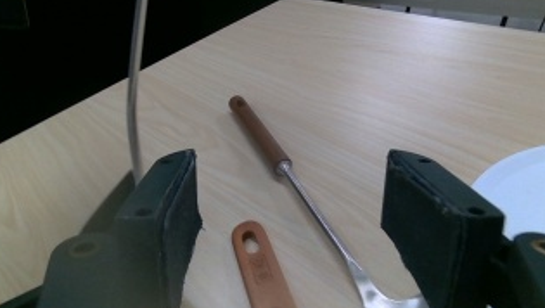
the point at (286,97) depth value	40.5 cm.
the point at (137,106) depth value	44.7 cm.
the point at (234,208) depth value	29.3 cm.
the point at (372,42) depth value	46.9 cm.
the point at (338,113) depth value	36.7 cm.
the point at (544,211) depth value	23.5 cm.
